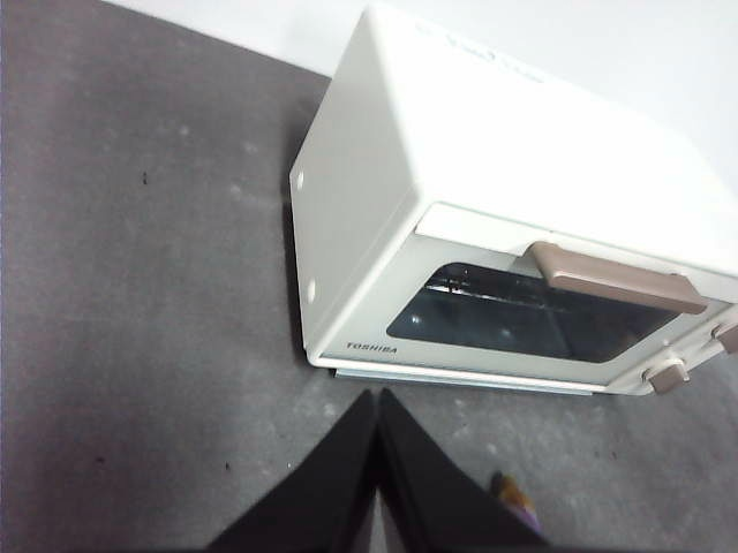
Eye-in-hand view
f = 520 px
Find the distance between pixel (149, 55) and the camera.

approx. 0.573 meters

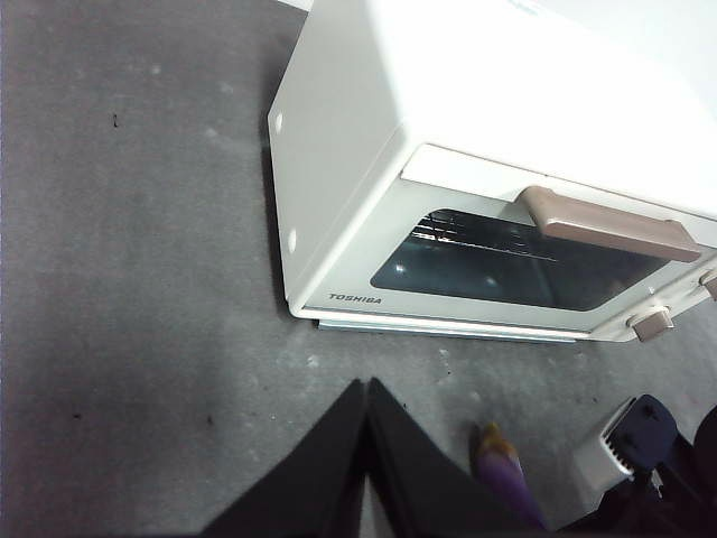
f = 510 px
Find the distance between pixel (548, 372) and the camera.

approx. 0.488 meters

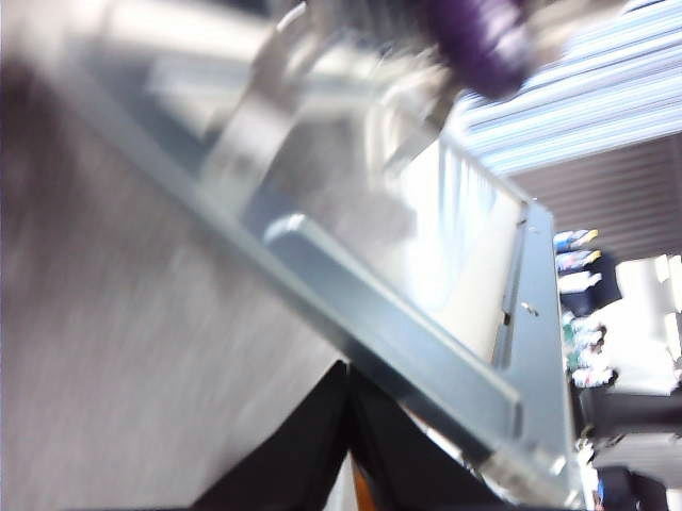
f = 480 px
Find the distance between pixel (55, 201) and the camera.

approx. 0.172 meters

